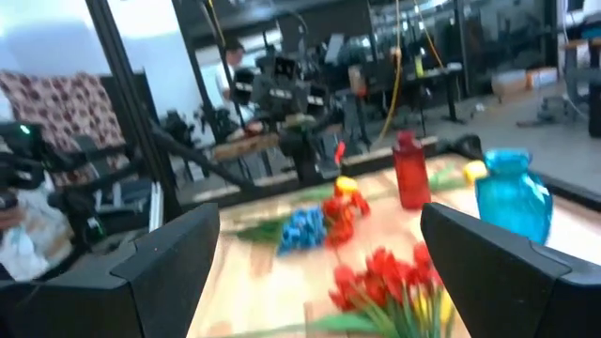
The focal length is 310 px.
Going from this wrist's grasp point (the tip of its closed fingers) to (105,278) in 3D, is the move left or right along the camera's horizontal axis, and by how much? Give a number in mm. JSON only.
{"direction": "left", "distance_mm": 47}

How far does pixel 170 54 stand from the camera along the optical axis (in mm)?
3602

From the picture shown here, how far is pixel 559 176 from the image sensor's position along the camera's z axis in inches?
87.65

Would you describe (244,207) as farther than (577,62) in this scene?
No

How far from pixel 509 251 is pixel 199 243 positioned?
80 millimetres

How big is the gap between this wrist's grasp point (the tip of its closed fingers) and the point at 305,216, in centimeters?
39.0

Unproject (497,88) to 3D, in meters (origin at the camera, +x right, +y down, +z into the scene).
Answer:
(3.294, -1.310, 5.072)

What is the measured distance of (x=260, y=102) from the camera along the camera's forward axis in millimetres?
573

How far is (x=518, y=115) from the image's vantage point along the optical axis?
397.5 centimetres

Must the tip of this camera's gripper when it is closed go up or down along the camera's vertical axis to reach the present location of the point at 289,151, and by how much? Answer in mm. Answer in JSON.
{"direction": "up", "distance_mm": 56}

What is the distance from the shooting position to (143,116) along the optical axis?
0.720 meters

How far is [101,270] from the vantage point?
60 millimetres

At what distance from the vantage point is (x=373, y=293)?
313 millimetres

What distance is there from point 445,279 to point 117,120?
4322mm

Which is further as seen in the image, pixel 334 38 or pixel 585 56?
pixel 334 38

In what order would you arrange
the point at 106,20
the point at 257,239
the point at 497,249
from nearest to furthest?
the point at 497,249 → the point at 257,239 → the point at 106,20

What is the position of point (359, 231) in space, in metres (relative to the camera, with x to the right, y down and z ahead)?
(0.098, 0.107, 0.508)

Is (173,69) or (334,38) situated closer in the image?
(173,69)

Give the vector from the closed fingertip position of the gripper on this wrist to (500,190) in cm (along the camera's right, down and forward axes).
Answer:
(20.7, 0.7, 22.0)

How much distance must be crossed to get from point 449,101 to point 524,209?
16.442ft

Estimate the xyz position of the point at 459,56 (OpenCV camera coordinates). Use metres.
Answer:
(2.614, -1.808, 4.981)

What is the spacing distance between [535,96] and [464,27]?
1543 millimetres

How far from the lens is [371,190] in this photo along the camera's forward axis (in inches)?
26.10

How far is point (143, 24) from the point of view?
3532 mm

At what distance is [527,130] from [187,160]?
3.841 m

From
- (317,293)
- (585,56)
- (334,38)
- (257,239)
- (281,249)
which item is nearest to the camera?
(317,293)

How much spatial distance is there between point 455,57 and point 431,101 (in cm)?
86.3
